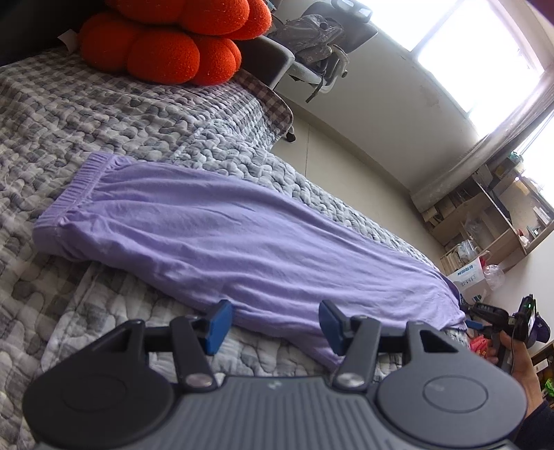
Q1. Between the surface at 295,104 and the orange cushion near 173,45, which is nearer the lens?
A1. The orange cushion near 173,45.

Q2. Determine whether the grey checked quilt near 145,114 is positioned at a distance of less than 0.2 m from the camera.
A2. No.

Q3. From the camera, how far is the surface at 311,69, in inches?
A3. 48.2 in.

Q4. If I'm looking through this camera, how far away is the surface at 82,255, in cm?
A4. 12.9 cm.

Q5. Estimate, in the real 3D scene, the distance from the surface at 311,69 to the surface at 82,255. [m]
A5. 1.522 m.

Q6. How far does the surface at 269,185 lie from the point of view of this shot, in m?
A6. 0.291 m.

